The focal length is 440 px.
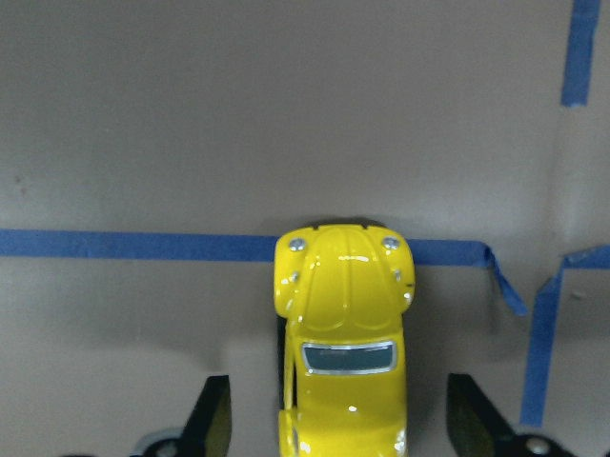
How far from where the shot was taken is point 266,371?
178 millimetres

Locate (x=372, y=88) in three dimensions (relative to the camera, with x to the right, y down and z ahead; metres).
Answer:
(0.023, -0.051, 0.160)

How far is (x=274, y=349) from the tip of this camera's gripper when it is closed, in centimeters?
3.2

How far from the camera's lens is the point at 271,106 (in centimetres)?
15.9

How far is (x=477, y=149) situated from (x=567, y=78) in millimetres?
41

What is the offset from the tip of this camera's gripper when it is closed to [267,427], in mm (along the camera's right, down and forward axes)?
(-29, 24, 22)

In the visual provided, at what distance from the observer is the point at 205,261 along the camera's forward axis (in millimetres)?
168

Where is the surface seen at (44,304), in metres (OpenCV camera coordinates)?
(-0.101, 0.029, 0.168)

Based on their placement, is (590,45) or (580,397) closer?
(590,45)

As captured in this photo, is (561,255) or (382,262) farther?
(561,255)

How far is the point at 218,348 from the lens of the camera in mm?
175

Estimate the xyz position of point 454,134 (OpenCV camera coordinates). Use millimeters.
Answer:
(54, -35, 164)

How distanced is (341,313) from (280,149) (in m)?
0.063

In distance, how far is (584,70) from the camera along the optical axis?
16.1cm

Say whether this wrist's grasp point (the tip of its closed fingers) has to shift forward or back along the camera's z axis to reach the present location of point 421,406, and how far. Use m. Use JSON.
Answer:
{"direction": "forward", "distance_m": 0.023}

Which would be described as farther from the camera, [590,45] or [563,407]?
[563,407]

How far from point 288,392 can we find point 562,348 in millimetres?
116

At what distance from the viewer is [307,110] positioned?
16.0 cm

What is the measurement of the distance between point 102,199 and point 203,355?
0.071m

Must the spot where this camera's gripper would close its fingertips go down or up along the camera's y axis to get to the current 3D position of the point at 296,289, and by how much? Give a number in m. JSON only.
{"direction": "up", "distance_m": 0.038}

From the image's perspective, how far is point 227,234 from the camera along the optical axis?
0.167 metres

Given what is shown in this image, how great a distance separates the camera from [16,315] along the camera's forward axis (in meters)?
0.168

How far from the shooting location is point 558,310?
0.178 metres

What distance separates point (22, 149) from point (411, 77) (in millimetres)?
142
